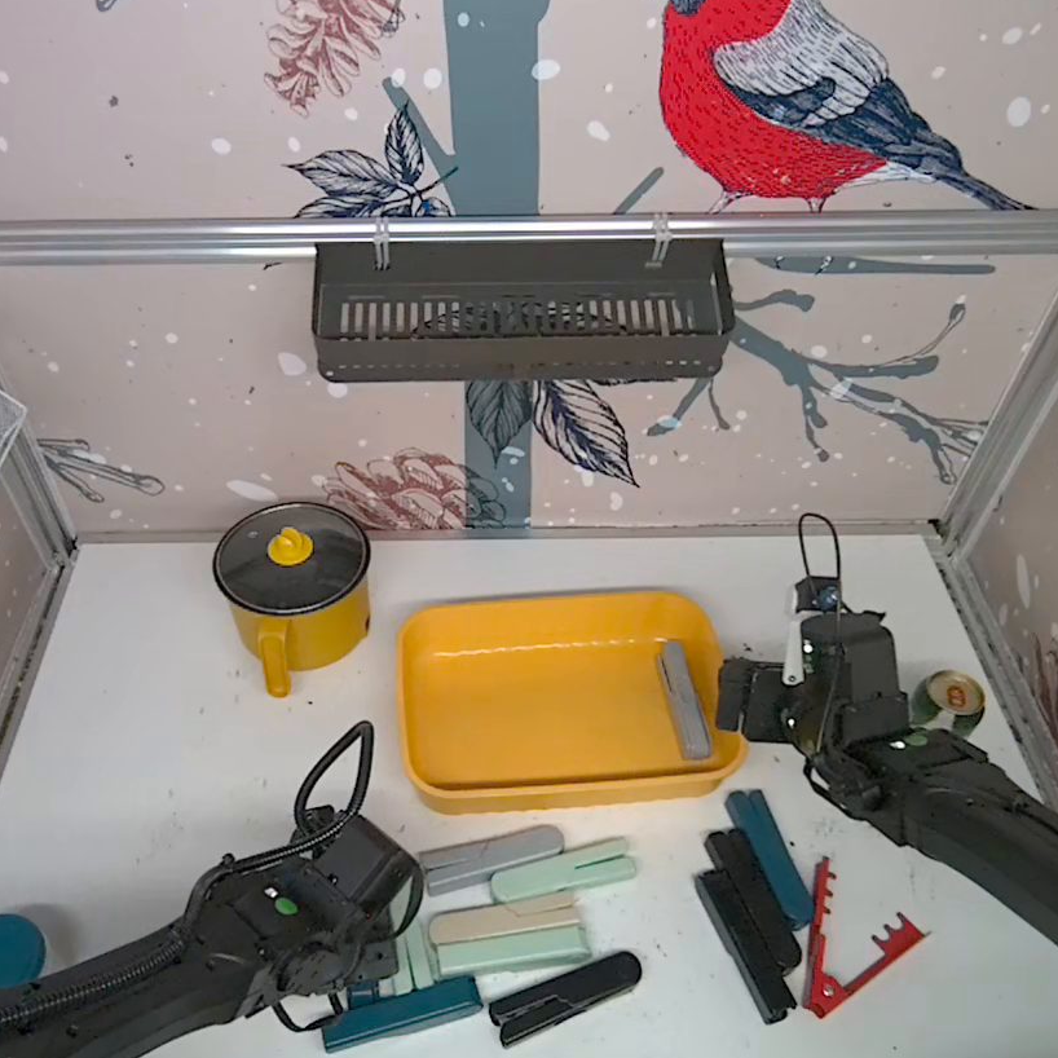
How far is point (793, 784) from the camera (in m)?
0.993
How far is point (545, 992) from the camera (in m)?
0.838
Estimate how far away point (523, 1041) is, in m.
0.822
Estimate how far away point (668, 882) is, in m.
0.926
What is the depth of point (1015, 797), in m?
0.583
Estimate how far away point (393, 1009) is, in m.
0.835
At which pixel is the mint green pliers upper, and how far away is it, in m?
(613, 858), 0.921 m
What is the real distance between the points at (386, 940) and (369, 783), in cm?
15.6
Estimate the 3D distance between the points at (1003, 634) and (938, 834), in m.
0.704
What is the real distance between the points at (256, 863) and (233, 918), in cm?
8.1
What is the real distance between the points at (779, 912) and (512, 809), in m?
0.272
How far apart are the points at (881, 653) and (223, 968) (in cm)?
49.9
